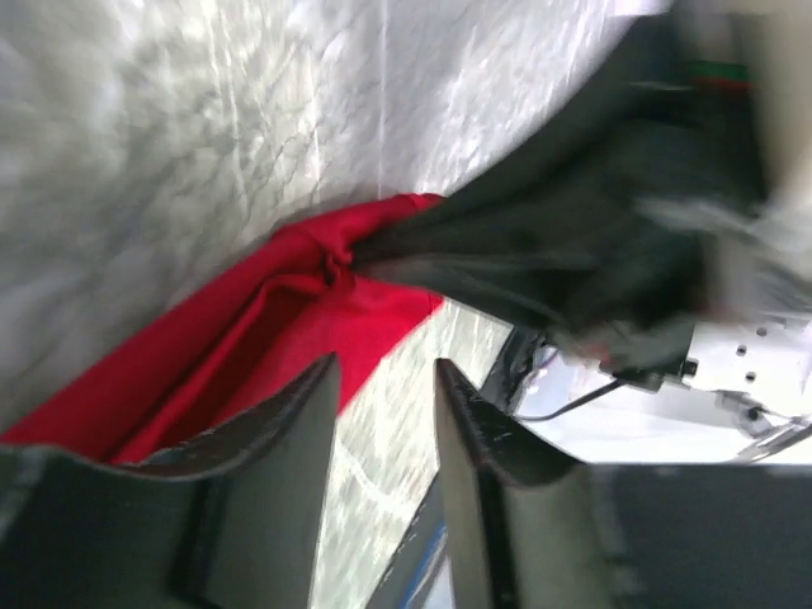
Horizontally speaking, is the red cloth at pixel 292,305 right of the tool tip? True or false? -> false
